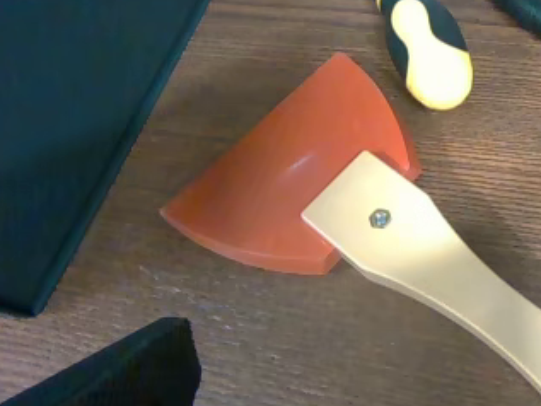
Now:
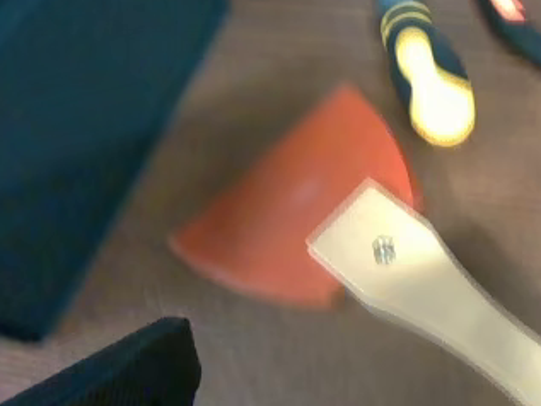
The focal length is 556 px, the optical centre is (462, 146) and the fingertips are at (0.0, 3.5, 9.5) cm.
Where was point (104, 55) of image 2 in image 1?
[91, 21]
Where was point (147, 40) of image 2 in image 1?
[136, 6]
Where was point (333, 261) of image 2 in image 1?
[328, 232]
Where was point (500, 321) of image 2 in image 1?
[499, 287]
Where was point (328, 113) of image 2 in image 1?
[323, 80]
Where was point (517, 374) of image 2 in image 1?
[516, 338]
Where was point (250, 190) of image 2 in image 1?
[243, 159]
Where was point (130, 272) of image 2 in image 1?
[123, 242]
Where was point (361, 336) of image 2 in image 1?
[358, 306]
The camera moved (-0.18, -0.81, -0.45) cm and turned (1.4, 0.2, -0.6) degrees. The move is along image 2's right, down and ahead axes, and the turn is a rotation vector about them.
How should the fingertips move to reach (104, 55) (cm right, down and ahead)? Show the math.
Match in image 1: (91, 21)
Lens distortion: small
Corrected for the turn = (91, 21) rotated by (-1.4, -0.2, 0.6) degrees = (91, 31)
Disparity in y = 31 - 55 = -24 px
Pixels from centre = 31 - 146 = -115 px
Depth = (focal length * move down - pixels from centre * move ahead) / disparity = (556 * (-0.81) - (-115) * (-0.45)) / (-24) = (-450.36 - 51.75) / (-24) = -502.11 / (-24) = 20.9 cm
Right of the camera: about -13.6 cm
Down from the camera: about -3.5 cm
From the fingertips = (right, down, depth) - fingertips = (-13.6, -3.5, 20.9) - (0.0, 3.5, 9.5) = (-13.6, -7.0, 11.4) cm
Between the fingers? no
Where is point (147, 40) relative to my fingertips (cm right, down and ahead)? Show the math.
Match in image 1: (136, 6)
Lens distortion: small
Corrected for the turn = (136, 6) rotated by (-1.4, -0.2, 0.6) degrees = (137, 17)
Disparity in y = 17 - 40 = -23 px
Pixels from centre = 17 - 146 = -129 px
Depth = (focal length * move down - pixels from centre * move ahead) / disparity = (556 * (-0.81) - (-129) * (-0.45)) / (-23) = (-450.36 - 58.05) / (-23) = -508.41 / (-23) = 22.1 cm
Right of the camera: about -12.7 cm
Down from the camera: about -4.3 cm
From the fingertips = (right, down, depth) - fingertips = (-12.7, -4.3, 22.1) - (0.0, 3.5, 9.5) = (-12.7, -7.8, 12.6) cm
Between the fingers? no
